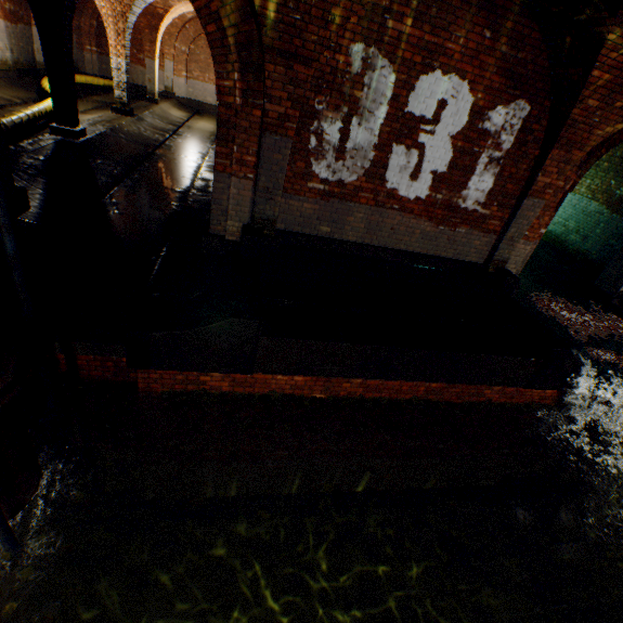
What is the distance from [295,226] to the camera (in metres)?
6.41

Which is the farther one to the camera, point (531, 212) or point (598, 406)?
point (598, 406)

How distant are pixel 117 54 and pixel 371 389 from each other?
14.6 m

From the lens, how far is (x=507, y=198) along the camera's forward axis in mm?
6664

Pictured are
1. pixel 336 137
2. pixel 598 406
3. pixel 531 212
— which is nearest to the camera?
pixel 336 137

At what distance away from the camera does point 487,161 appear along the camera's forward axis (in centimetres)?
619

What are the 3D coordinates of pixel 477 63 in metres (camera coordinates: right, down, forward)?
(2.58, -3.85, 5.29)

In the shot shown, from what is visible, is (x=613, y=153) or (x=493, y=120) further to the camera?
(x=613, y=153)

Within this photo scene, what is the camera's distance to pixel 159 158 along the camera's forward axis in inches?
457

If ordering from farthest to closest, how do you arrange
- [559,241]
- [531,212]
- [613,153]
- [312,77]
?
[559,241] → [613,153] → [531,212] → [312,77]

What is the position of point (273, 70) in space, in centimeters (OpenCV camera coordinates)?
(-51, -330, 478)

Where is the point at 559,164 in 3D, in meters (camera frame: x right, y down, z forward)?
(4.50, -2.67, 6.12)

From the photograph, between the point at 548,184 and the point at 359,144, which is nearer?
the point at 359,144

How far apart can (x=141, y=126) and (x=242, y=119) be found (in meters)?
10.9

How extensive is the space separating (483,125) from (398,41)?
6.60 feet

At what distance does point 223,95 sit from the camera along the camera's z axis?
5138 mm

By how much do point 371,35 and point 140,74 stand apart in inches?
876

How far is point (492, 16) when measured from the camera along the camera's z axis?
16.3ft

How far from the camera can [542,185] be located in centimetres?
636

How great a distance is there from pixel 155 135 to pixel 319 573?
14928mm

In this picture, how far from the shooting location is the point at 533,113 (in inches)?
229

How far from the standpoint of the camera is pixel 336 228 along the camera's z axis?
6532mm

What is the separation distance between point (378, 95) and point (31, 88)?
17.0 meters
